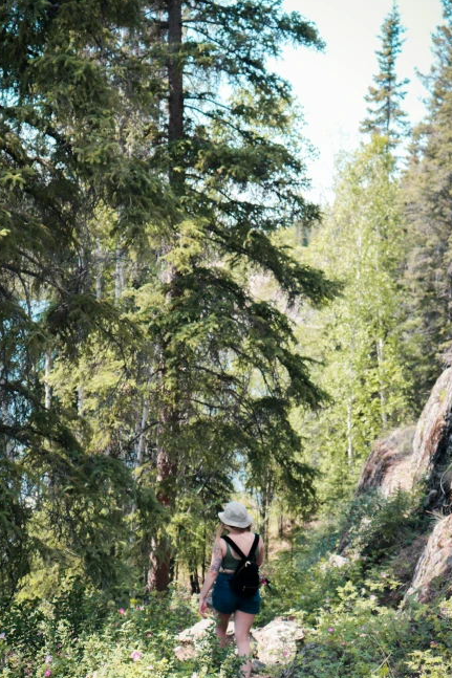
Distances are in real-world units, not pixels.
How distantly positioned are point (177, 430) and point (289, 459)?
6.52 feet

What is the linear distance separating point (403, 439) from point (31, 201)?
10417 millimetres

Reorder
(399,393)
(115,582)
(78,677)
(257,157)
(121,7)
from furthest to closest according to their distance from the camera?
(399,393)
(257,157)
(121,7)
(115,582)
(78,677)

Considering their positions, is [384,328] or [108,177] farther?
[384,328]

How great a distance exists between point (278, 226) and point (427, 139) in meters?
20.2

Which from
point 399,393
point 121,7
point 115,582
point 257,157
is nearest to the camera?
point 115,582

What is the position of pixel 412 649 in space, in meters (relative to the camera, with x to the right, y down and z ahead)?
(1.57, 2.61, 5.58)

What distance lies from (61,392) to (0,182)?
578 centimetres

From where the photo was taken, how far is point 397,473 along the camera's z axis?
12968 mm

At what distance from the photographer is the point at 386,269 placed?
23.0 meters

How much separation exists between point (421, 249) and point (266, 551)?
1128 centimetres

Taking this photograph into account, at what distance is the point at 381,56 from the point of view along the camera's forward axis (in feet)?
112

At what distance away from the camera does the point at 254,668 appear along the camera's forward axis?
25.2 ft

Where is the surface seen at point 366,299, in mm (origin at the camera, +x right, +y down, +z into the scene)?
(4362, -1236, 20725)

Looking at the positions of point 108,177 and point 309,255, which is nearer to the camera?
point 108,177

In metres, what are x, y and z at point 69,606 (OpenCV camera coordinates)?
(-1.36, 2.33, 5.85)

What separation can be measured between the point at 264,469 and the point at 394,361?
1135 centimetres

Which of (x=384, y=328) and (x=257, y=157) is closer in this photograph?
(x=257, y=157)

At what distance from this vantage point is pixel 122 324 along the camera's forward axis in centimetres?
665

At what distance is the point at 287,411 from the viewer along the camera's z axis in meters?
10.4

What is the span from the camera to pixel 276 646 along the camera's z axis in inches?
330

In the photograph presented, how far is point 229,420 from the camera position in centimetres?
1011

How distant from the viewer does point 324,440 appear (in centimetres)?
2121
